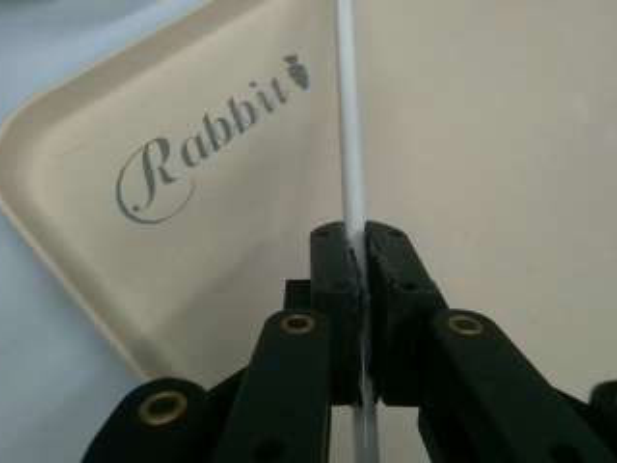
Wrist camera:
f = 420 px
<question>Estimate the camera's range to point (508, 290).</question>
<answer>165 millimetres</answer>
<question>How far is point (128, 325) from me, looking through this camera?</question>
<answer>146 millimetres</answer>
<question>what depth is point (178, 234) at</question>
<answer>162 millimetres</answer>
